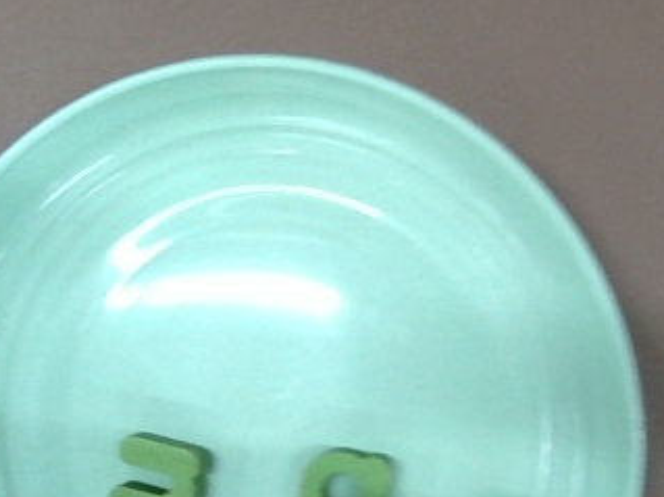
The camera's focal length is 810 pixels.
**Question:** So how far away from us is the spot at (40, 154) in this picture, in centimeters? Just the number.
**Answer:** 22.3

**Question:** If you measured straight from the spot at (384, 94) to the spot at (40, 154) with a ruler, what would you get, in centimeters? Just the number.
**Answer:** 9.4

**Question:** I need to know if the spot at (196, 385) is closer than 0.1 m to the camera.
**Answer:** no

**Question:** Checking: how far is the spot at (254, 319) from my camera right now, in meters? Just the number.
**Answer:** 0.231

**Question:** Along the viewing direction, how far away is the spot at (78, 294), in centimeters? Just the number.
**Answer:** 23.6

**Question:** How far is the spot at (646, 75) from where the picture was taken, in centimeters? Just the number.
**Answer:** 22.3

